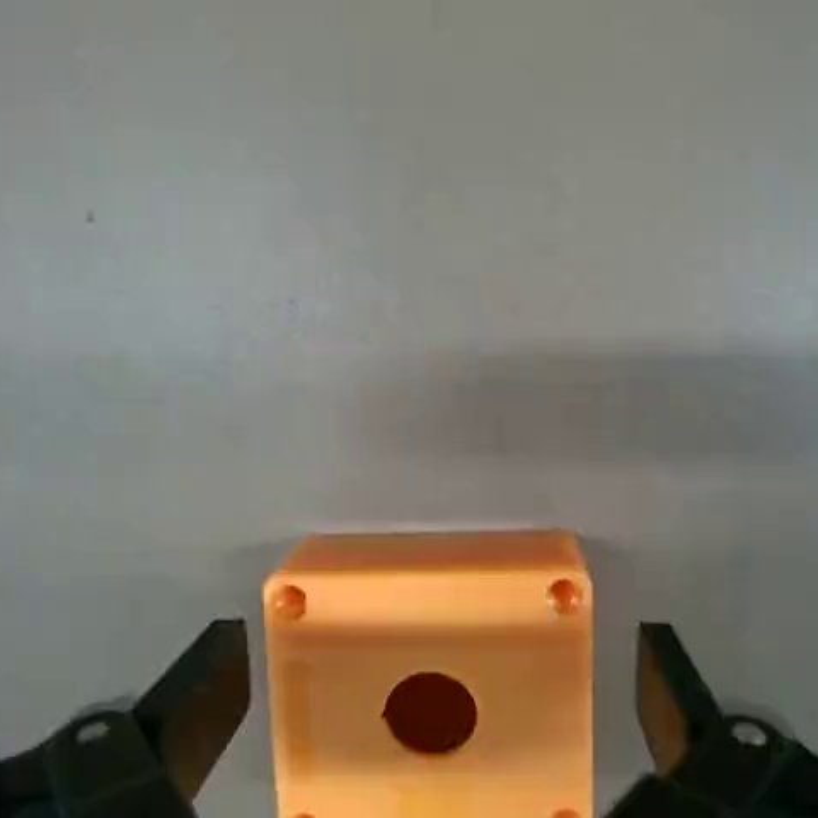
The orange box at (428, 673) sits 1 cm from the gripper's fingertips.
